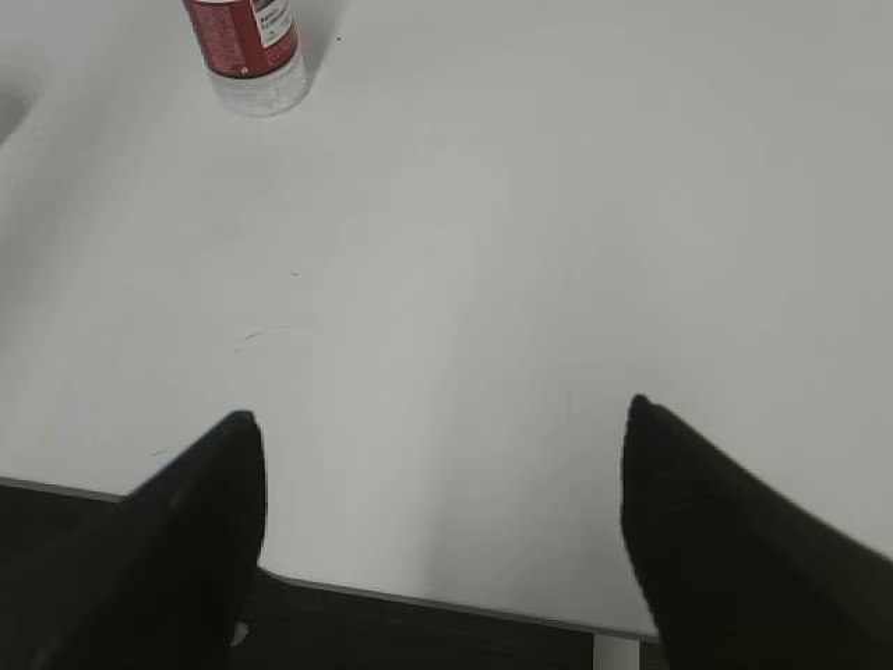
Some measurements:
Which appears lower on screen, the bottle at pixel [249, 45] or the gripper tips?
the gripper tips

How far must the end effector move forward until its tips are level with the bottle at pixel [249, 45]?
0.35 m

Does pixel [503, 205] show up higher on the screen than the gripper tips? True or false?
true

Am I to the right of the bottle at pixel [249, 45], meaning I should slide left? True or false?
true

